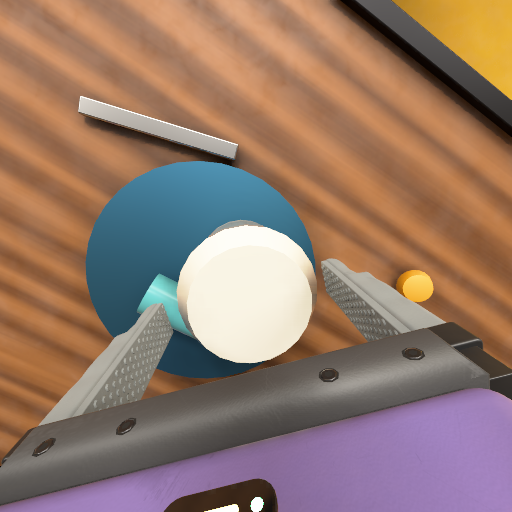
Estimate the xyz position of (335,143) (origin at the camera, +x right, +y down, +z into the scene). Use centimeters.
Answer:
(9.2, -13.0, 30.7)

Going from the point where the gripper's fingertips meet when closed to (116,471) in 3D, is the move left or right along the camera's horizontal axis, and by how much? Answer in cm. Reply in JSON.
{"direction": "left", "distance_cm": 2.1}

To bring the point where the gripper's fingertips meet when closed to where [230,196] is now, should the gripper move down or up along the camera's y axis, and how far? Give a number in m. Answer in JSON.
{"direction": "up", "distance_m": 0.092}

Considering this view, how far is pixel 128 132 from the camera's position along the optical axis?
29.4 centimetres

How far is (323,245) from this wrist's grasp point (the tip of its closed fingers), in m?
0.183

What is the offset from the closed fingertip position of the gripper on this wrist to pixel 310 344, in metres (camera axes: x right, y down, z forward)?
(0.083, 0.095, 0.186)

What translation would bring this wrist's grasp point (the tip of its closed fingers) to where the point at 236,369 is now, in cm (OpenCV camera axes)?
(-1.7, 11.4, 14.9)

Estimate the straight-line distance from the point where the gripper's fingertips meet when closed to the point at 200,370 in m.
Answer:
0.196

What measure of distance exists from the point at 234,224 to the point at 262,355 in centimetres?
12.1

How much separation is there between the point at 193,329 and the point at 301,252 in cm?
8.7

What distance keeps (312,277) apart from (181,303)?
9.0 centimetres

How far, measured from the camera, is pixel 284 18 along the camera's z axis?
0.275 meters

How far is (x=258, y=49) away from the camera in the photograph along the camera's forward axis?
0.280 m

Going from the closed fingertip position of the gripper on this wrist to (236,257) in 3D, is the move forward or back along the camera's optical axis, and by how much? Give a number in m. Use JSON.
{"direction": "back", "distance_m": 0.023}

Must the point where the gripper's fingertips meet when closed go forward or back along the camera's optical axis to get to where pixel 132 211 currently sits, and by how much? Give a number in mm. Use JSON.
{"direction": "forward", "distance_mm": 96}

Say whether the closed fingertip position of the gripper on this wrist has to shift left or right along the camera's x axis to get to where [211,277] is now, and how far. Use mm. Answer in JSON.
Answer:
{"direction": "left", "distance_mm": 20}

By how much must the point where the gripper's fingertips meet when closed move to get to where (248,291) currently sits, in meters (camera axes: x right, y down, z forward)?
(0.002, -0.006, -0.018)

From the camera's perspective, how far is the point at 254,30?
27.6 centimetres

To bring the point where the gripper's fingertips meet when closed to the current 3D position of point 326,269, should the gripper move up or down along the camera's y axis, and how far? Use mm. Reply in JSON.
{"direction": "up", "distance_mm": 20}

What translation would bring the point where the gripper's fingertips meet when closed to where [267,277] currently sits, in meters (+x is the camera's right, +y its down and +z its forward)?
(0.014, -0.015, -0.018)
